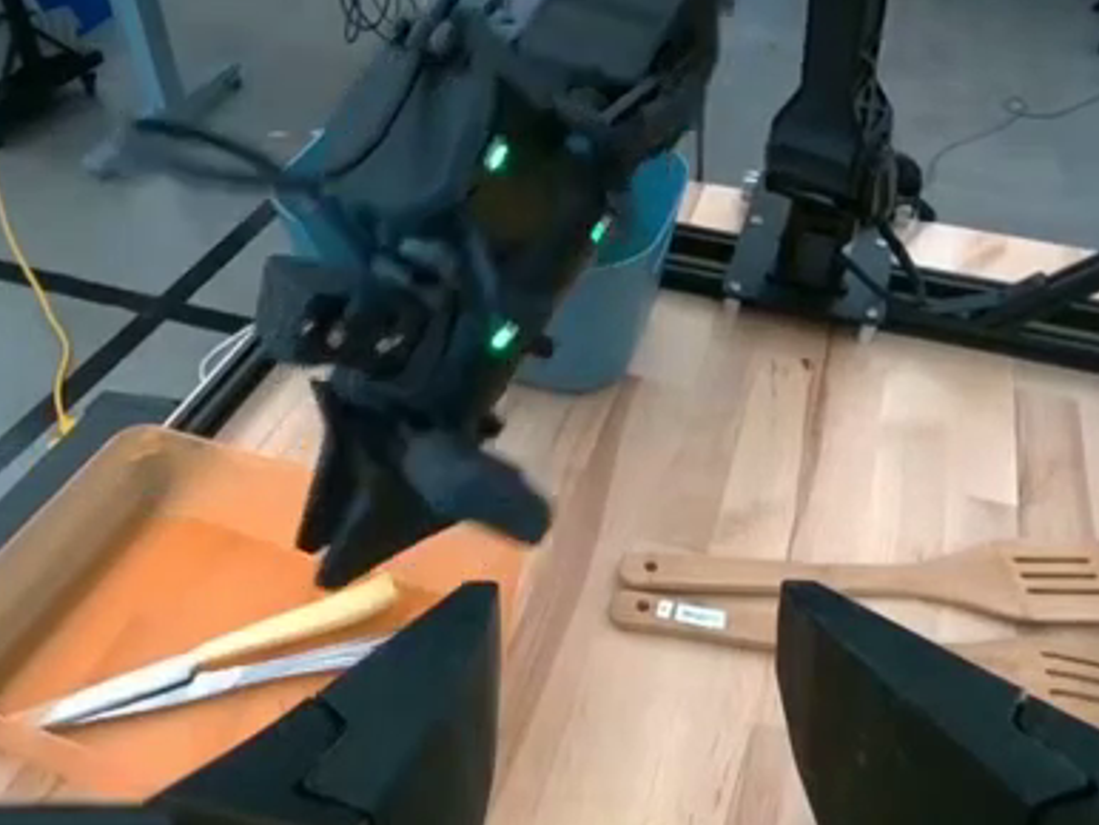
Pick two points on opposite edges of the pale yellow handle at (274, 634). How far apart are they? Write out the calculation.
Physical size ≈ 11.2 cm
Edge pixels: (198, 665), (396, 587)
Apparent size = √((396 - 198)² + (665 - 587)²) = 213 px
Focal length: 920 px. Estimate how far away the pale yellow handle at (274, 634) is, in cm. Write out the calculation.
Depth = focal length · physical size / apparent size = 920 · 11.2 / 213 = 48.4 cm
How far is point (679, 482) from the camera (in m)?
0.609
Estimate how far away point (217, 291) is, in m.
2.192
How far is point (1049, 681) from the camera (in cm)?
49.7
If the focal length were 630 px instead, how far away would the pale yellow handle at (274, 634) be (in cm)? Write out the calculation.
Depth = focal length · physical size / apparent size = 630 · 11.2 / 213 = 33.1 cm
